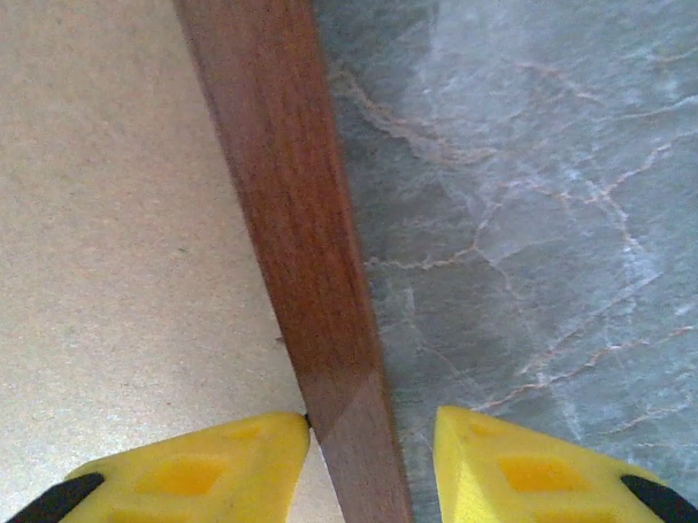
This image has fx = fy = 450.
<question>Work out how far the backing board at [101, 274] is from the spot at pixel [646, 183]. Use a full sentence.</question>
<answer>The vector from the backing board at [101, 274] to the spot at pixel [646, 183] has a length of 0.103 metres.</answer>
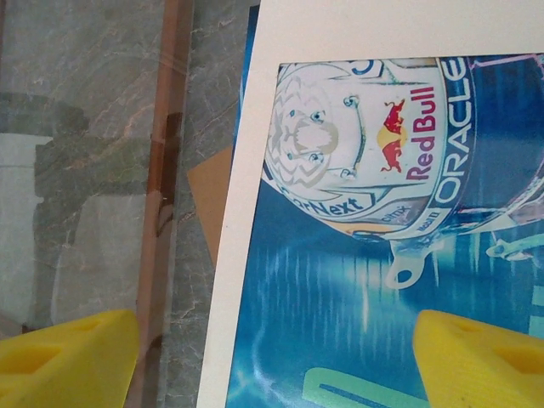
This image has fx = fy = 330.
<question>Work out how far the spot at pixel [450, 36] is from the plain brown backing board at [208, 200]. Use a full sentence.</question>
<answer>The vector from the spot at pixel [450, 36] to the plain brown backing board at [208, 200] has a length of 0.183 metres.</answer>
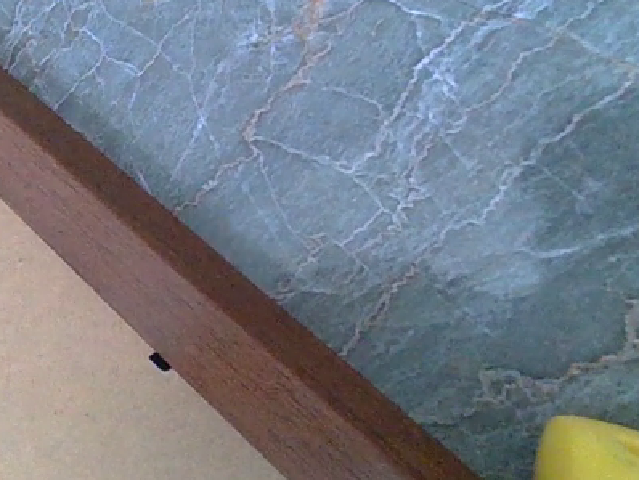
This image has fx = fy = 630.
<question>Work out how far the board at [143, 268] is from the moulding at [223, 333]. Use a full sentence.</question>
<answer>The vector from the board at [143, 268] to the moulding at [223, 333] has a length of 0.019 metres.</answer>
